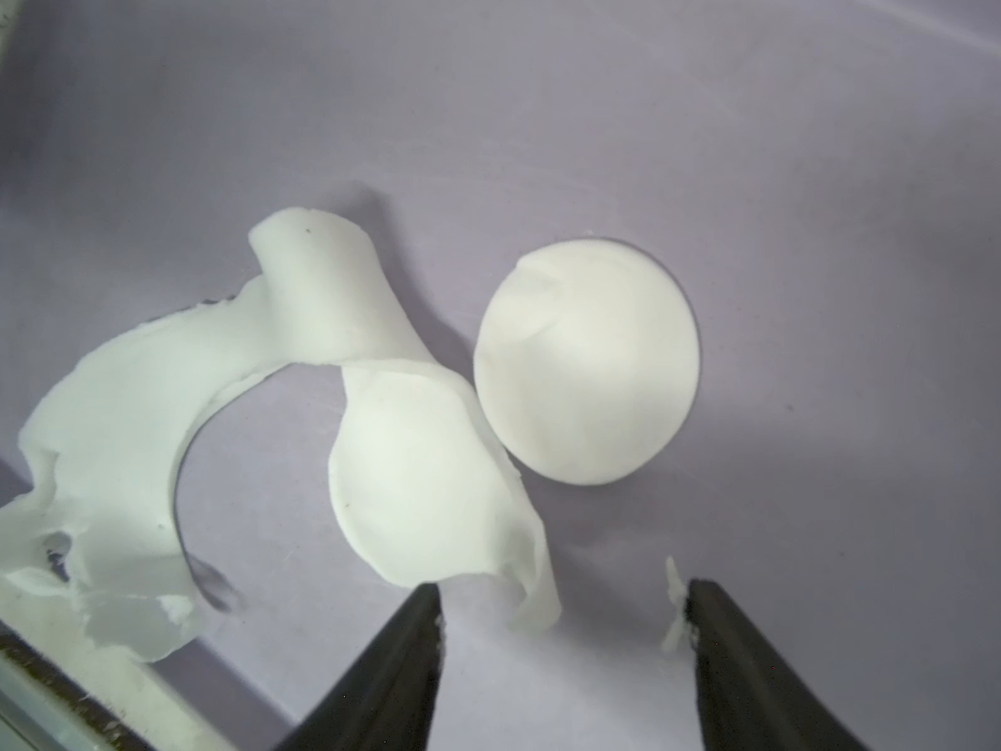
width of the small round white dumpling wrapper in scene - 2.5 inches
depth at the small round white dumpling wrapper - 4.8 inches
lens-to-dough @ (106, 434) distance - 6.1 inches
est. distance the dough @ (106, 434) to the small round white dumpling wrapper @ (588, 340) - 7.1 inches
